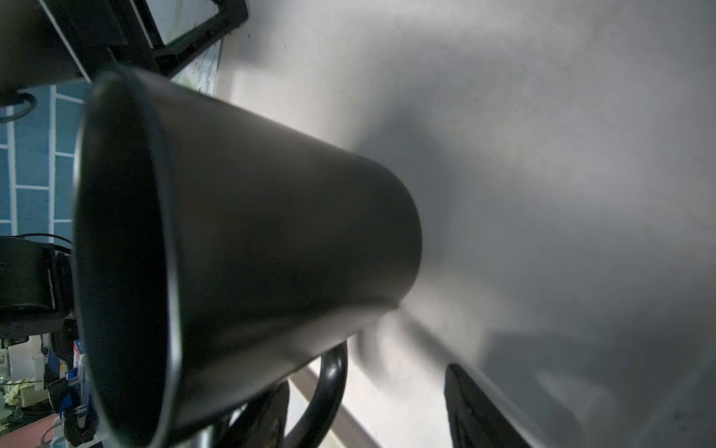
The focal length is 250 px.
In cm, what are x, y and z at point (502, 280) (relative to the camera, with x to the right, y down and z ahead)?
(5.5, 1.7, 10.0)

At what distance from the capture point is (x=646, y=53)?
0.241 feet

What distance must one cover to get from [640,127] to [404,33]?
0.093 metres

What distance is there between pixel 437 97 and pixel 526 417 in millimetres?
125

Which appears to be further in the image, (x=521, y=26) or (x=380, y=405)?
(x=380, y=405)

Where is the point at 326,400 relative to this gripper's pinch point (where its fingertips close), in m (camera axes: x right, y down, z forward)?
(-0.014, 0.013, 0.009)

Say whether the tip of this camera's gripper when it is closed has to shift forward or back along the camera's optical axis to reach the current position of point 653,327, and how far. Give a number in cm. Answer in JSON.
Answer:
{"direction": "back", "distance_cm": 1.7}

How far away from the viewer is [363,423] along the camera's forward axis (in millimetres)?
143

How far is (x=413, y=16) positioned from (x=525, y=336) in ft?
0.437

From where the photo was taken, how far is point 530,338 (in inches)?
3.77

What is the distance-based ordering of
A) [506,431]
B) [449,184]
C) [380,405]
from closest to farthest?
[506,431]
[449,184]
[380,405]

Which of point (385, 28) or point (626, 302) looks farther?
point (385, 28)

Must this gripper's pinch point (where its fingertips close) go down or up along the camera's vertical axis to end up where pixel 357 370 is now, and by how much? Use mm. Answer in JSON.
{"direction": "down", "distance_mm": 22}

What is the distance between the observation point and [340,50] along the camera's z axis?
0.136m

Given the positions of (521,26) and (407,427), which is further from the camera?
(407,427)

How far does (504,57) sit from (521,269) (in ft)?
0.242

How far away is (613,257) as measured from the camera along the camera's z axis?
81 millimetres

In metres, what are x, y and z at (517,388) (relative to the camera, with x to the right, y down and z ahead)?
(0.060, 0.056, 0.099)

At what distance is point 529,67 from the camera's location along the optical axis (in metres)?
0.089

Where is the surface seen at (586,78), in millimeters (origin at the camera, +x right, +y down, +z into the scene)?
(71, -47, 81)

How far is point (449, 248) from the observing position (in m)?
0.110

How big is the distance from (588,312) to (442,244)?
0.175 ft

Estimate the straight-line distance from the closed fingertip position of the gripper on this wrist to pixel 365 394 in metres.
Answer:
0.057

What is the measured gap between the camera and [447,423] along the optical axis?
116mm

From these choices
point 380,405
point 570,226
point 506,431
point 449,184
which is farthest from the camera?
point 380,405

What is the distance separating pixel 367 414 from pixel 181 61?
21.2 cm

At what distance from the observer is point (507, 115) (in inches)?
3.70
